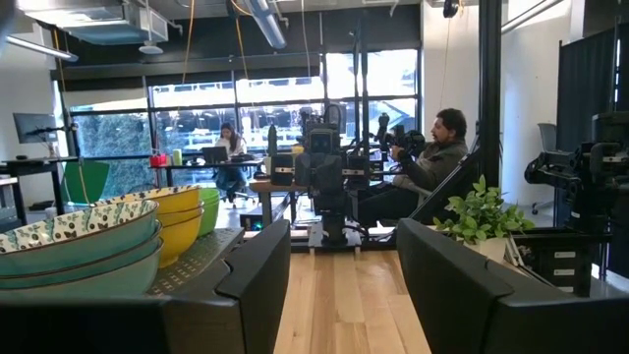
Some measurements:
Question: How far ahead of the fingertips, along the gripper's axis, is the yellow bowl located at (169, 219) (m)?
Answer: 0.202 meters in the pointing direction.

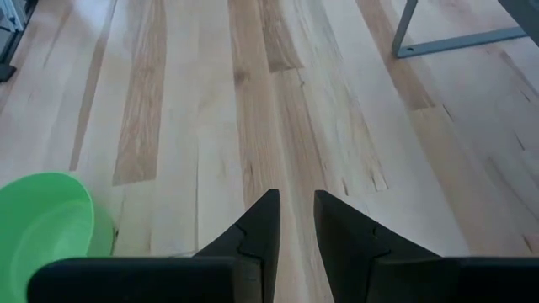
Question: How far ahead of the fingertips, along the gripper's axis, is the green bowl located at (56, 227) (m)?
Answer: 0.119 meters in the pointing direction.

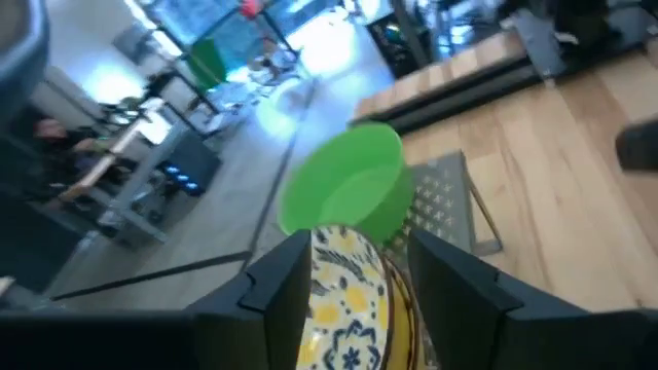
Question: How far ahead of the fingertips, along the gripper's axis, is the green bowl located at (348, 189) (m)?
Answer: 0.187 meters in the pointing direction.

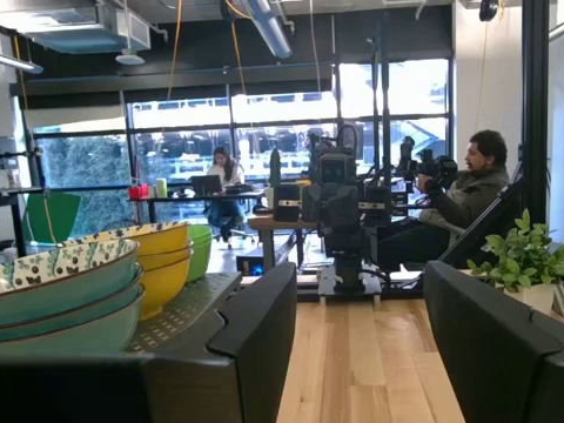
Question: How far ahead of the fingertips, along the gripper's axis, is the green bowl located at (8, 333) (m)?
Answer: 0.067 meters in the pointing direction.

